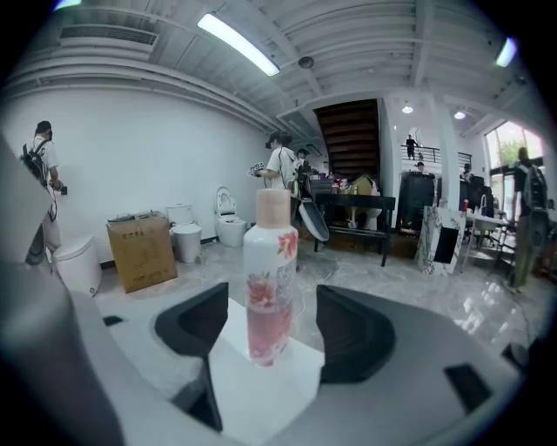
What is the depth value of the point at (237, 291)? [m] Roughly is fine.
1.0 meters.
As seen in the photo, which lies farther from the camera: the point at (305, 109) or the point at (256, 124)?
The point at (256, 124).
Distance from camera to the point at (361, 146) minus distance to the point at (224, 111): what is it? [m] Roughly is fine.
0.5 meters.
What's the spatial distance between the point at (361, 146) and the point at (237, 291)? [m] Roughly is fine.
3.6 meters.
Which of these two is further from the camera: the point at (231, 235), the point at (249, 157)?
The point at (249, 157).
What's the as-the-crow-flies distance from the point at (256, 124) to the point at (224, 111)? [m] Roughly is fine.
0.7 meters.
